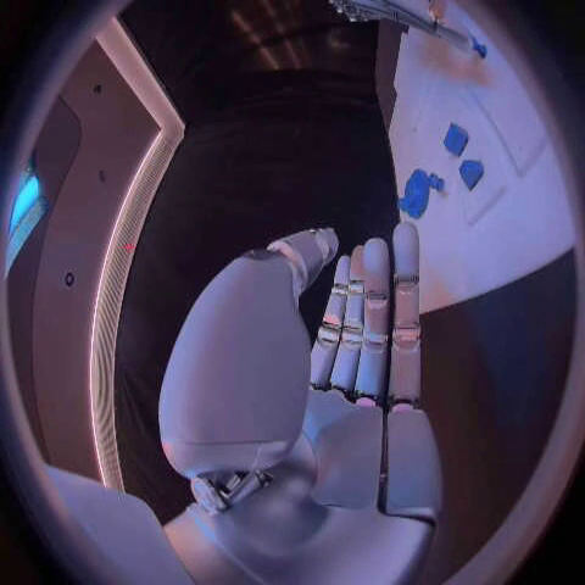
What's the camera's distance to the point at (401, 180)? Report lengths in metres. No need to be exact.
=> 0.26 metres
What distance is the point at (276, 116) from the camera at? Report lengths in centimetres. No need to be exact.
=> 93 centimetres
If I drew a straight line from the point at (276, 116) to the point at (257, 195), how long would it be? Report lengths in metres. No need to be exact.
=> 0.64 metres
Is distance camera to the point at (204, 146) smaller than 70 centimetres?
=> no
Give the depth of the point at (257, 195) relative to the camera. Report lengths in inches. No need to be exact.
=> 31 inches
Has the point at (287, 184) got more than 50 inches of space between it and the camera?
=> no
